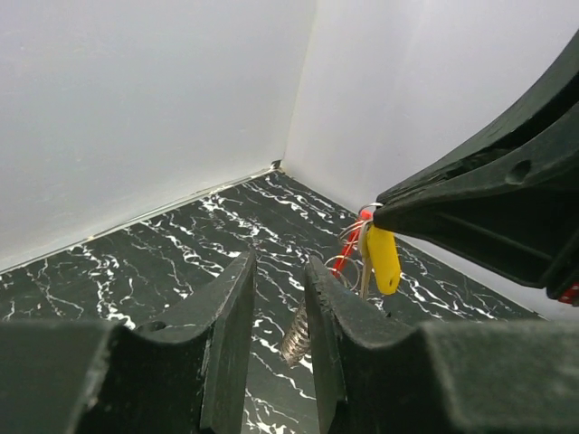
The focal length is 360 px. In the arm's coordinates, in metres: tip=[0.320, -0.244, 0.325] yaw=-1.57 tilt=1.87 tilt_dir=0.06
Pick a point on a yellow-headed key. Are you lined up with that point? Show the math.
Yellow-headed key: at (384, 258)
Where the gripper would land, going straight down: below the picture
Error right in the picture ~ 0.063 m
Error up in the picture ~ 0.041 m
Picture right, in the arm's axes = (cos(yaw), sin(yaw)) = (cos(-1.57), sin(-1.57)) = (0.001, -1.000)
Picture up, in the arm's axes = (-sin(yaw), cos(yaw)) = (1.000, 0.001)
Move = error right * picture right + error up * picture up = 0.063 * (0.001, -1.000) + 0.041 * (1.000, 0.001) = (0.041, -0.063) m
New position = tip + move = (0.320, -0.244) + (0.041, -0.063) = (0.361, -0.307) m
Distance to move = sqrt(0.041**2 + (-0.063)**2) = 0.075 m
Lined up (within 0.02 m)? 0.075 >= 0.02, so no
